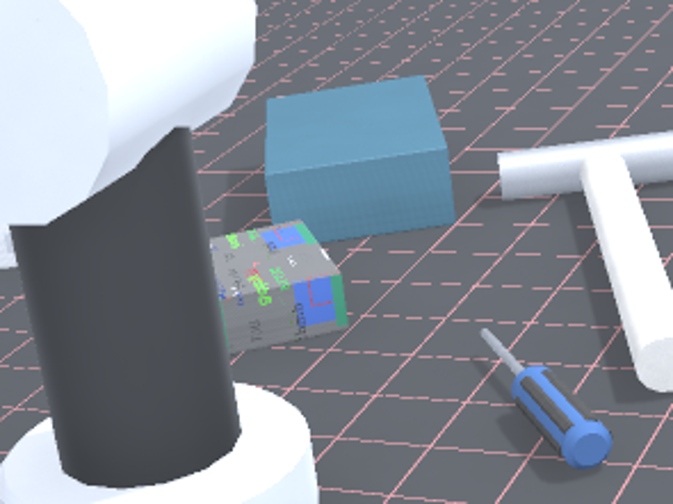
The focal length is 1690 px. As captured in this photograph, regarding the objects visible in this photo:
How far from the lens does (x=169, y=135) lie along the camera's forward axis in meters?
0.59

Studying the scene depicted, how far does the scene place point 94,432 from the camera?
618mm

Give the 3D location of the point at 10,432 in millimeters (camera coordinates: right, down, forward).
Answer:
(-150, 83, 767)

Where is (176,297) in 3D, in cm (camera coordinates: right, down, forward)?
(-5.7, 1.6, 60.7)

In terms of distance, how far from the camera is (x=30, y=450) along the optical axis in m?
0.66

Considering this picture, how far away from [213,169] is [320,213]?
0.609ft

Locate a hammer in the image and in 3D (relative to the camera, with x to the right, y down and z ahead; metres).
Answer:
(623, 231), at (0.136, -0.009, 0.832)

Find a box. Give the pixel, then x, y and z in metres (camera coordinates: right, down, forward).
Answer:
[277, 288], at (-0.028, 0.017, 0.813)

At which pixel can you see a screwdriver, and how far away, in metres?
(555, 411), 0.673 metres

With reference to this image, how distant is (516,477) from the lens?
668 mm

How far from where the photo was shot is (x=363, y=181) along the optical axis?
93.8cm

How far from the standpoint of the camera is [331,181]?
0.94m

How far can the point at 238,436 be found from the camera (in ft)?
2.13

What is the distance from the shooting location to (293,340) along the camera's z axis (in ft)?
2.70
